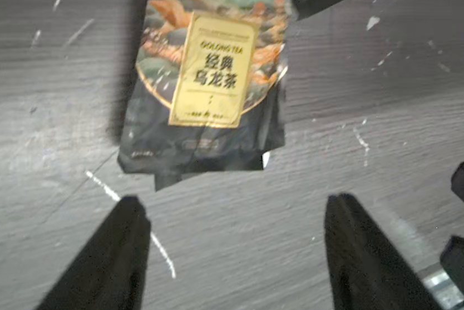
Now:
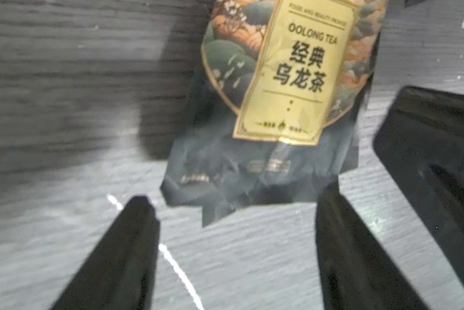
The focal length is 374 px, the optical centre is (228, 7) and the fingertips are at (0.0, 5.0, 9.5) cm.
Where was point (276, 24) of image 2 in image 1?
[191, 43]
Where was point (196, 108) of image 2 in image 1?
[138, 105]
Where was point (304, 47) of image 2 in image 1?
[215, 57]
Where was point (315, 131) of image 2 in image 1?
[235, 116]
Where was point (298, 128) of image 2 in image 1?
[220, 115]
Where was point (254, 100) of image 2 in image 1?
[181, 97]
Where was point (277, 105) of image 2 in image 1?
[201, 100]
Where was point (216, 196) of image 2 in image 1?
[160, 166]
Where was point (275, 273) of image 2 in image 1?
[227, 232]
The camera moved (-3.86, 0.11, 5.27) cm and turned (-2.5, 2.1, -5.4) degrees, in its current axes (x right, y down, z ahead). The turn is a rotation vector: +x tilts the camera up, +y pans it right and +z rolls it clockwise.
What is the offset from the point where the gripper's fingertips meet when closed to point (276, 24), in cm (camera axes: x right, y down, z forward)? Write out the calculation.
In image 1: (191, 43)
Lens distortion: small
Corrected for the turn = (191, 43) rotated by (2.5, -2.1, 5.4) degrees = (175, 22)
Shift in x = 175 - 276 = -101 px
Pixels from centre = 175 - 228 = -53 px
Depth = (focal length * move right - pixels from centre * move ahead) / shift = (374 * (-3.86) - (-53) * 5.27) / (-101) = (-1443.64 - (-279.31)) / (-101) = -1164.33 / (-101) = 11.5 cm
Right of the camera = (x - centre x) * depth / focal length = (276 - 228) * 11.5 / 374 = 1.5 cm
Down from the camera = (y - centre y) * depth / focal length = (24 - 7) * 11.5 / 374 = 0.5 cm
Offset = (right, down, depth) - fingertips = (1.5, 0.5, 11.5) - (0.0, 5.0, 9.5) = (1.5, -4.5, 2.0) cm
Between the fingers? no
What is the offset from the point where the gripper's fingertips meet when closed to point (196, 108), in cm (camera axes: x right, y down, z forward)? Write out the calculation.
In image 1: (138, 105)
Lens distortion: small
Corrected for the turn = (138, 105) rotated by (2.5, -2.1, 5.4) degrees = (116, 79)
Shift in x = 116 - 196 = -80 px
Pixels from centre = 116 - 228 = -112 px
Depth = (focal length * move right - pixels from centre * move ahead) / shift = (374 * (-3.86) - (-112) * 5.27) / (-80) = (-1443.64 - (-590.24)) / (-80) = -853.4 / (-80) = 10.7 cm
Right of the camera ~ -0.9 cm
Down from the camera ~ 2.7 cm
Offset = (right, down, depth) - fingertips = (-0.9, 2.7, 10.7) - (0.0, 5.0, 9.5) = (-0.9, -2.3, 1.2) cm
Between the fingers? no
